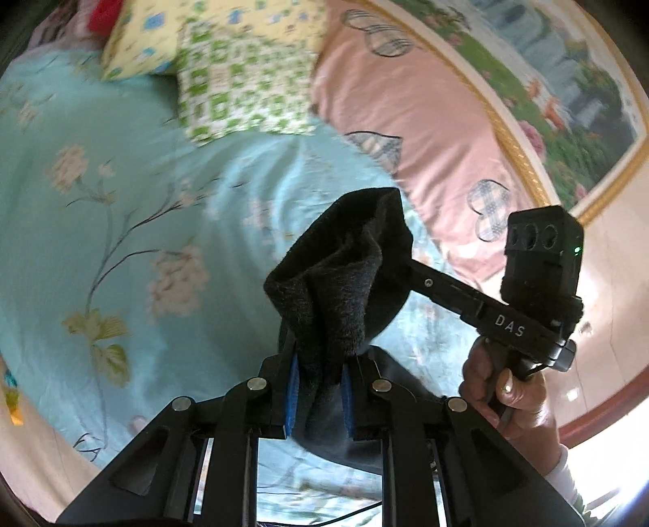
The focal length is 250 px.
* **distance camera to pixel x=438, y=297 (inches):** 5.2
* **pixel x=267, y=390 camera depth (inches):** 3.0
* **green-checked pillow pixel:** x=243, y=84
